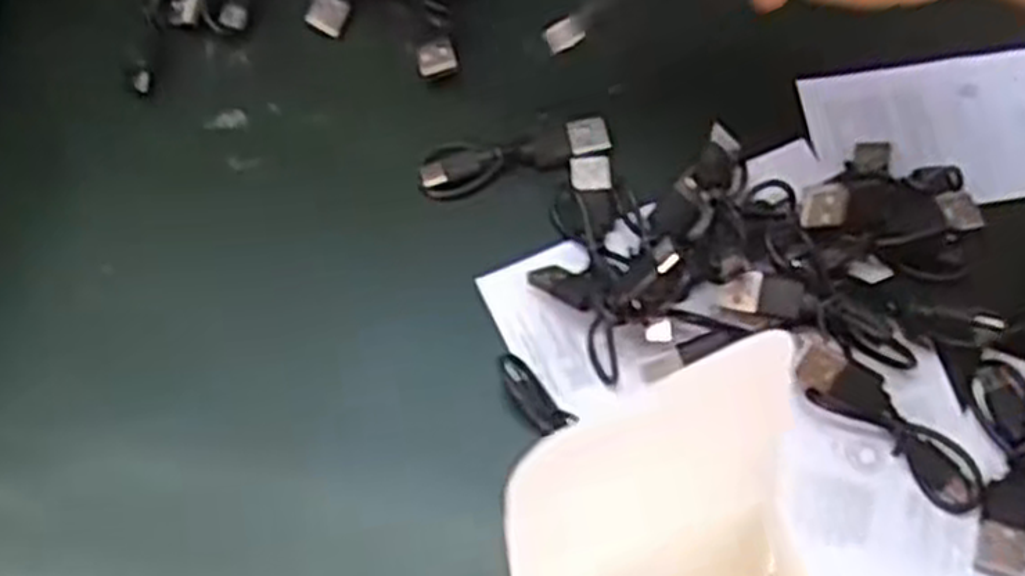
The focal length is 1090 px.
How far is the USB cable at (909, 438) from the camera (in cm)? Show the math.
Endpoints: (803, 355), (982, 503)
True span ≈ 6.7 cm
Span in pixels = √((982 − 803)² + (503 − 355)²) = 232 px
Distance from the camera = focal length × true span ÷ span in pixels = 1090 × 6.7 ÷ 232 = 31.5 cm
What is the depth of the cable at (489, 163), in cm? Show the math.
Endpoints: (420, 164), (610, 153)
True span ≈ 6.3 cm
Span in pixels = √((610 − 420)² + (164 − 153)²) = 190 px
Distance from the camera = focal length × true span ÷ span in pixels = 1090 × 6.3 ÷ 190 = 36.1 cm
